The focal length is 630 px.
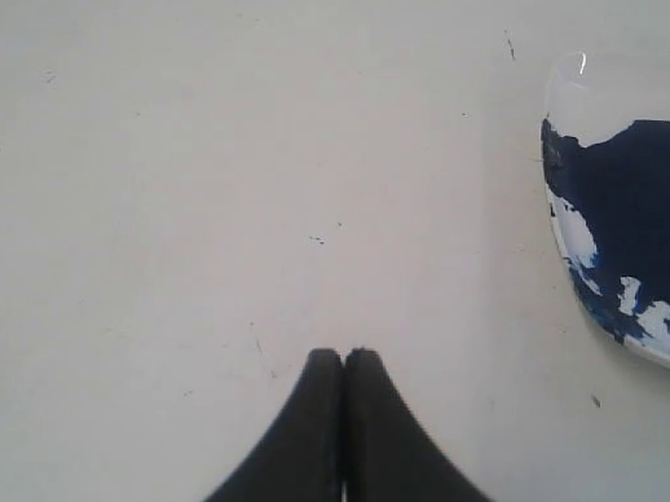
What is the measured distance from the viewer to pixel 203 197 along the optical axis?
0.348 metres

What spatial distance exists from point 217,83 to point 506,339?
262 mm

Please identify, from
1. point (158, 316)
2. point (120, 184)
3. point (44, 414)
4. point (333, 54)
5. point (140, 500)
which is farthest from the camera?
point (333, 54)

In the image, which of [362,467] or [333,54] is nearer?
[362,467]

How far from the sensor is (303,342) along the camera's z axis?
0.280 meters

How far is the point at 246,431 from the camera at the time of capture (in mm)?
254

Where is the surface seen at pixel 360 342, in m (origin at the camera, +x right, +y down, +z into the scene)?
(0.011, 0.040, 0.279)

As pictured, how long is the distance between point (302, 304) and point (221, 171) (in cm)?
11.0

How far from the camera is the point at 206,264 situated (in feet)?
1.029

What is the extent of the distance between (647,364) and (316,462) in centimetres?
23.0

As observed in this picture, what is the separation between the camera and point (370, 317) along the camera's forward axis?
28.8 centimetres

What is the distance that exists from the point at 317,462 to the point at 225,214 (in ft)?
0.881

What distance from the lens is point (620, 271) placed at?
29.3 cm

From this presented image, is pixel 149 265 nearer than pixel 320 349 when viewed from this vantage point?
No

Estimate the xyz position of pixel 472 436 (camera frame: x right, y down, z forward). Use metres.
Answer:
(0.053, 0.071, 0.249)

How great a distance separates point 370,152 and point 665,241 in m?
0.160

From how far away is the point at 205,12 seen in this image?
0.496 m

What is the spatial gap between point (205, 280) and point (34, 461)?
0.102 m

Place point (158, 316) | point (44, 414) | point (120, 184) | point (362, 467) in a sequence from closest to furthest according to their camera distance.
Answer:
1. point (362, 467)
2. point (44, 414)
3. point (158, 316)
4. point (120, 184)

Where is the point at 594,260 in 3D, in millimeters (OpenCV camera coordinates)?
(119, 4, 295)

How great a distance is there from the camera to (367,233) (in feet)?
1.063

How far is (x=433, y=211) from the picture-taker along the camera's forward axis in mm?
333
